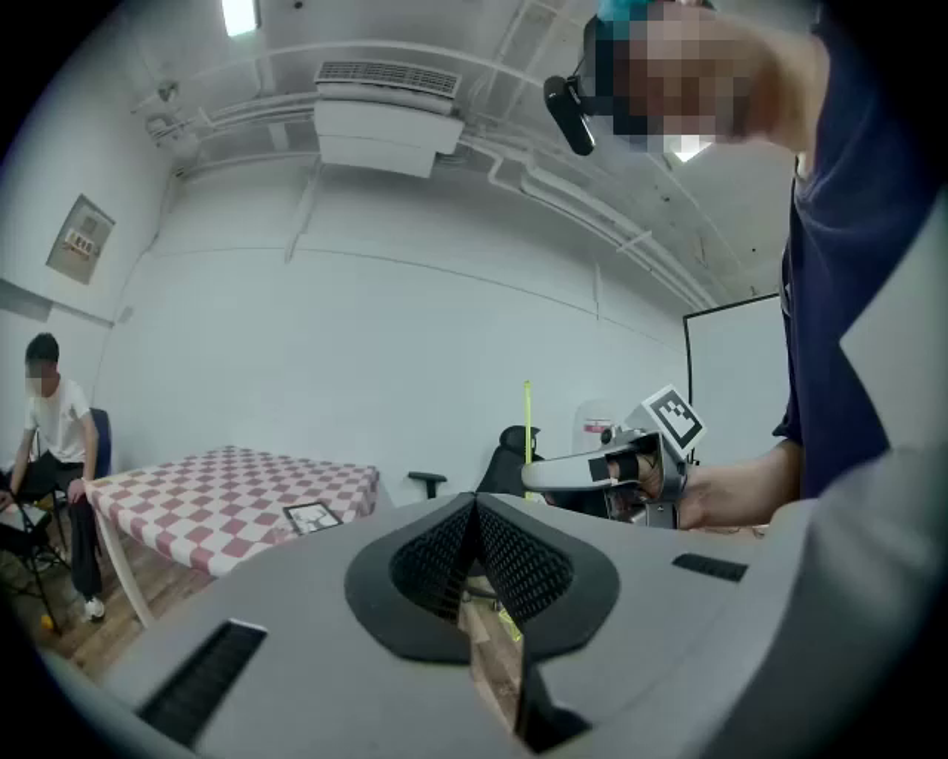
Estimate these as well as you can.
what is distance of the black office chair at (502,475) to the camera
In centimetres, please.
132.8
